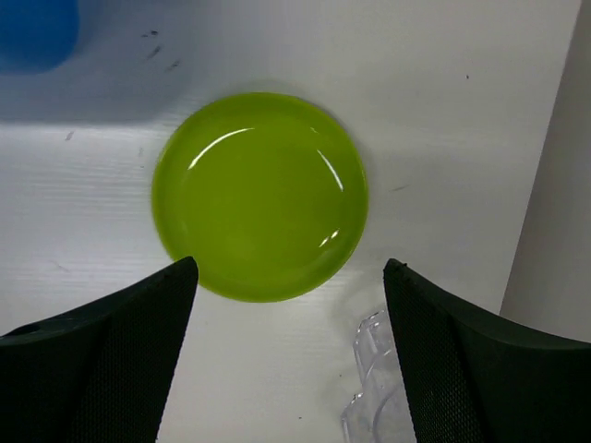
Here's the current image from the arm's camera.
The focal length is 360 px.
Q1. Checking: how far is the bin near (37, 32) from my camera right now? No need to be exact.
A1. 21 cm

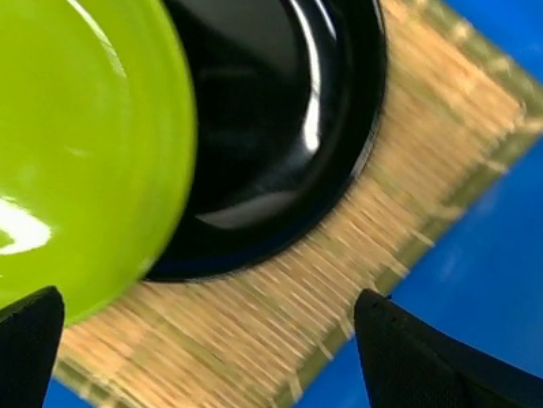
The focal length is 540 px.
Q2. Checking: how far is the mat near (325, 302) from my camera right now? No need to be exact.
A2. 23 cm

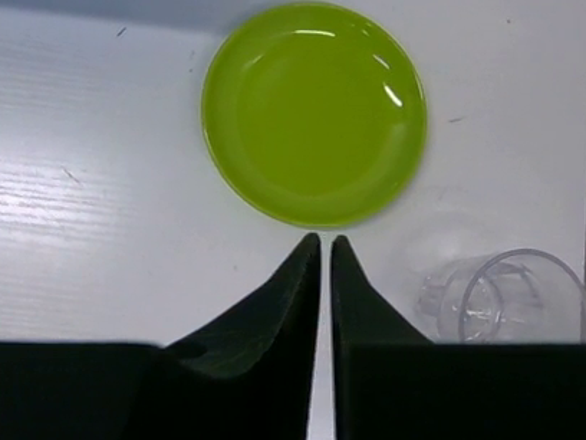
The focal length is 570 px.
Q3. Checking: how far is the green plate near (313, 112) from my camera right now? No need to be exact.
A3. 37 cm

